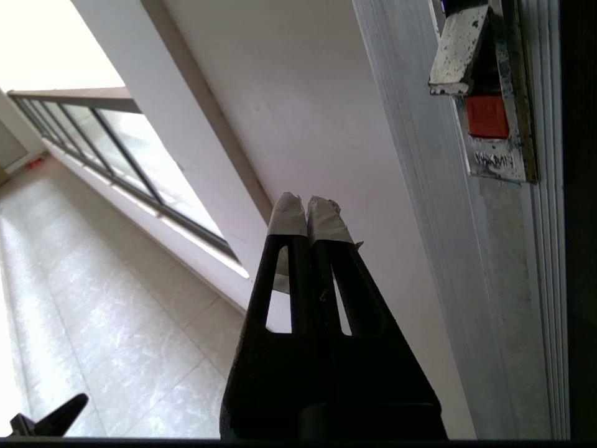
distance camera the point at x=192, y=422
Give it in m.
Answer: 1.749 m.
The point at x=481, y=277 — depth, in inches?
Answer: 8.0 in.
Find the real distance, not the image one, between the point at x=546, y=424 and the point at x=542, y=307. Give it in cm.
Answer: 11.4 cm.
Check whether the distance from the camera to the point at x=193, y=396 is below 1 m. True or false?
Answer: False.
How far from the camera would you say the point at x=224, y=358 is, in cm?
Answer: 195.5 cm.
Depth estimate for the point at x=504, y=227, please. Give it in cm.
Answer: 17.6 cm.
